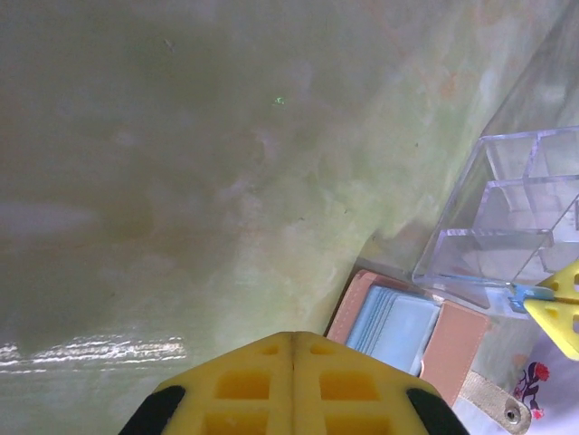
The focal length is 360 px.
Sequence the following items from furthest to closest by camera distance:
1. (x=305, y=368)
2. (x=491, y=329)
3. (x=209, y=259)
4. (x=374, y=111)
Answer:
(x=491, y=329) → (x=374, y=111) → (x=209, y=259) → (x=305, y=368)

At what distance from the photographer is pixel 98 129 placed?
76 mm

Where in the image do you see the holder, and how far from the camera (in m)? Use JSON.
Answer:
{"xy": [407, 331], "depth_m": 0.184}

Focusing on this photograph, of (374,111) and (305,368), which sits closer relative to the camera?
(305,368)

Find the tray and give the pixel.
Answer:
(520, 222)

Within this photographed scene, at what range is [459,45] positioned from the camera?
6.47 inches

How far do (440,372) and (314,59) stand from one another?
214mm

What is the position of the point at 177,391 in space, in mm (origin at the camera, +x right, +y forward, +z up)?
(-20, 63, -31)

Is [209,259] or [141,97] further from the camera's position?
[209,259]

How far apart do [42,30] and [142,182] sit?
1.37 inches

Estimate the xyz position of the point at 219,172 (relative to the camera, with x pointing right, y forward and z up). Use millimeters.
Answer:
(-20, 99, 12)

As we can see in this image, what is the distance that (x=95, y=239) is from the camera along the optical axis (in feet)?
0.271

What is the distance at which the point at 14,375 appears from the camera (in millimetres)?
80

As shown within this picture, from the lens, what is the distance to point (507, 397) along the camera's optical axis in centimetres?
23.2

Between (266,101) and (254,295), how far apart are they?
6.4cm

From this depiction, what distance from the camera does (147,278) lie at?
9.4 cm

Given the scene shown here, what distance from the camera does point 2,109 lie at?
0.065 meters

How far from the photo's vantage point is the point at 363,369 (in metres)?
0.071

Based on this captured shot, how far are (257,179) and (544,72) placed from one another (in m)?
0.255
